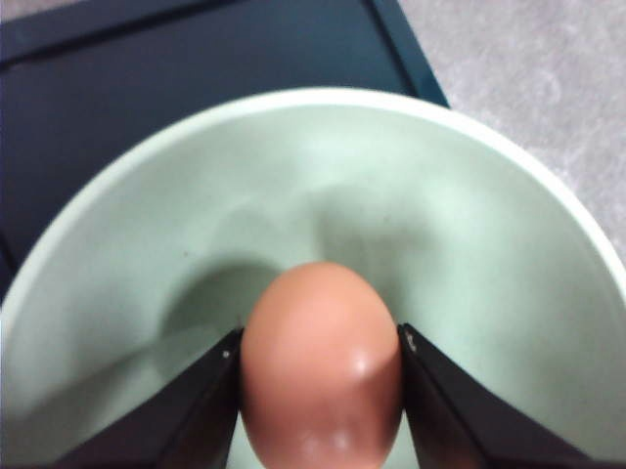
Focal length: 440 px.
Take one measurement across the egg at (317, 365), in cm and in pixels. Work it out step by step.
True size: about 3.8 cm
Endpoints: (241, 365), (400, 365)
Apparent size = 400 - 241 = 159 px
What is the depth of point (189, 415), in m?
0.08
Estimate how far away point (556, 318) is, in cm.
11.3
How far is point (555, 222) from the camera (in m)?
0.11
